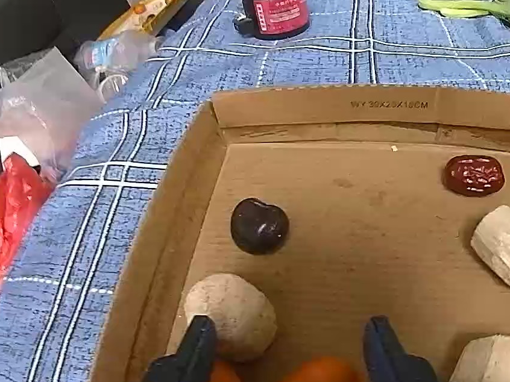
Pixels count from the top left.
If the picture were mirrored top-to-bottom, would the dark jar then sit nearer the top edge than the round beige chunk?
no
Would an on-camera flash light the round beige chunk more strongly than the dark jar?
yes
